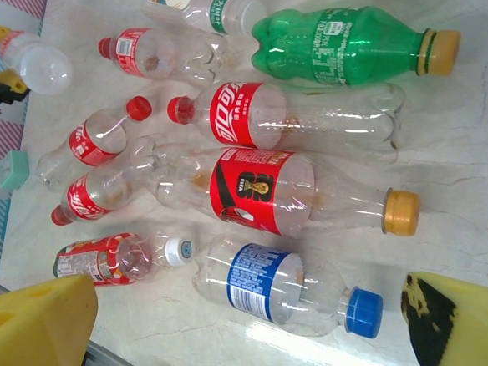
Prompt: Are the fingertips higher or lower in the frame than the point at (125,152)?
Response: Lower

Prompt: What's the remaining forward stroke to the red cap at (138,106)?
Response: Roughly 34 cm

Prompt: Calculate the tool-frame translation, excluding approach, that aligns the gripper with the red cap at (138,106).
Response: Left 14 cm / down 4 cm

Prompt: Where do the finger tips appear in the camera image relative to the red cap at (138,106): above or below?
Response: Below

